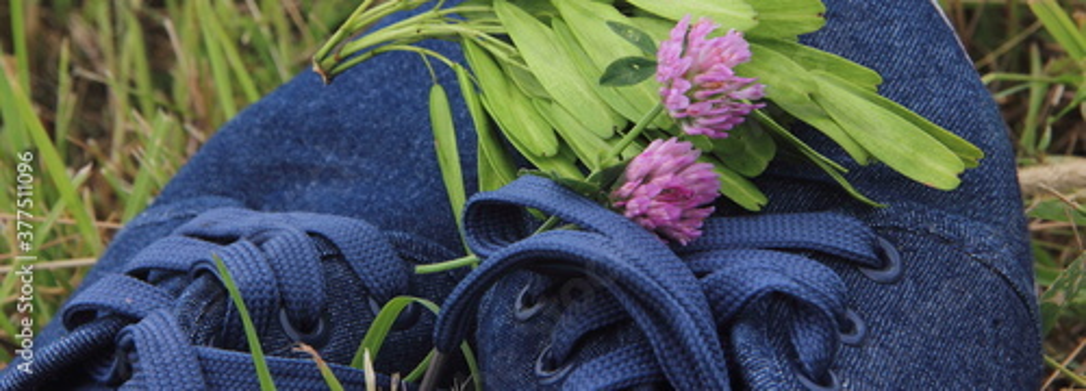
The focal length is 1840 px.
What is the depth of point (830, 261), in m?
0.344
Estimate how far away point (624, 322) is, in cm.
32.9
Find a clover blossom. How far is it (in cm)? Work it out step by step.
Position in the image: (706, 79)
Edge pixels: (683, 18), (726, 135)
Apparent size = sqrt((726 - 683)**2 + (135 - 18)**2) = 125 px
Actual size ~ 2.2 cm
Distance = focal length * actual size / apparent size = 1840 * 2.2 / 125 = 32.4 cm
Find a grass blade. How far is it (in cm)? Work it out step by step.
Position in the image: (448, 148)
Edge pixels: (435, 83), (459, 224)
Apparent size = sqrt((459 - 435)**2 + (224 - 83)**2) = 143 px
Actual size ~ 2.9 cm
Distance = focal length * actual size / apparent size = 1840 * 2.9 / 143 = 37.3 cm
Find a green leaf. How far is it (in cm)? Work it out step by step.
Position in the image: (915, 122)
Edge pixels: (817, 70), (982, 157)
Apparent size = sqrt((982 - 817)**2 + (157 - 70)**2) = 187 px
Actual size ~ 3.4 cm
Distance = focal length * actual size / apparent size = 1840 * 3.4 / 187 = 33.5 cm
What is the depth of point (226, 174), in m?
0.429
